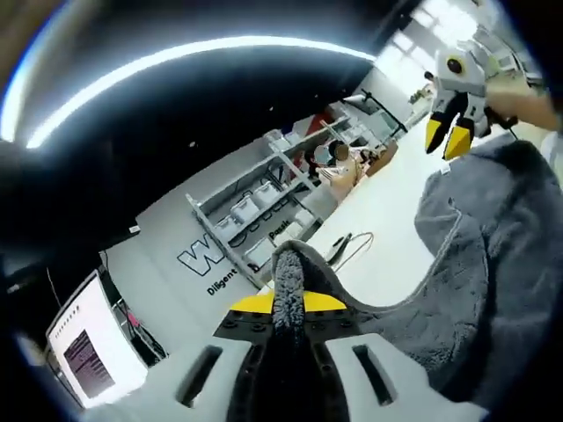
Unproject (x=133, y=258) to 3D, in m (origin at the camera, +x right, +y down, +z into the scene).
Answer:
(-2.096, 0.634, 1.862)

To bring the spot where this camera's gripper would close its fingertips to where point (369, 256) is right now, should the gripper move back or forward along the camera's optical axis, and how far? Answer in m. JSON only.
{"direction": "forward", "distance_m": 0.292}

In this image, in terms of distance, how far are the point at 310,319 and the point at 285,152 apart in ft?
9.860

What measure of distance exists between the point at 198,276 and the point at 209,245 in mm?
478

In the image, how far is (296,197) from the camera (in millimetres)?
3105

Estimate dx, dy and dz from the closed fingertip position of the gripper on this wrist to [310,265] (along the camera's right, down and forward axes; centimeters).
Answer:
(2.1, -1.0, 1.0)

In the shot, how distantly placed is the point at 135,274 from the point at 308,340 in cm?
277.2

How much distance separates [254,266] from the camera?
7.662ft

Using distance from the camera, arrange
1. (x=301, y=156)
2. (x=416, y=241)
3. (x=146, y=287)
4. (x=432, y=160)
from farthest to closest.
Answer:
(x=301, y=156) > (x=146, y=287) > (x=432, y=160) > (x=416, y=241)

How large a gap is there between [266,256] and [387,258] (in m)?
2.145

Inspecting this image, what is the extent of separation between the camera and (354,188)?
1579mm

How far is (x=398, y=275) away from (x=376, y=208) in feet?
1.445

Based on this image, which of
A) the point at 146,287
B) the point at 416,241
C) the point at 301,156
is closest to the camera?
the point at 416,241

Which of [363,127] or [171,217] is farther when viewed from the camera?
[363,127]

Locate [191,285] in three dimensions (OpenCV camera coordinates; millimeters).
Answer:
(-1280, 994, 2151)

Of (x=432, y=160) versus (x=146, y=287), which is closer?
(x=432, y=160)

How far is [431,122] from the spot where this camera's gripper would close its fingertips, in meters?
0.248

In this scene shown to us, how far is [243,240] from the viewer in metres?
2.649

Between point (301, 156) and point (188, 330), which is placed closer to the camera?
point (188, 330)

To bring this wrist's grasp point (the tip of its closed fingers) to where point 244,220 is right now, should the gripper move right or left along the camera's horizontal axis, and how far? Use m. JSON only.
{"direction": "left", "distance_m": 0.507}

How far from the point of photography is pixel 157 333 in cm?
154.9

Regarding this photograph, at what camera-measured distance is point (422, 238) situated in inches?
10.89

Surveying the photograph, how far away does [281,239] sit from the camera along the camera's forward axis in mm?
2480

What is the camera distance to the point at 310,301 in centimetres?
9.4

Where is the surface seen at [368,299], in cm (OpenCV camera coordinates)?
(14.5, 15.5, 28.1)

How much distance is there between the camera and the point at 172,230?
2.323 meters

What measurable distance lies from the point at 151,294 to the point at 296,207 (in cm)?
260.2
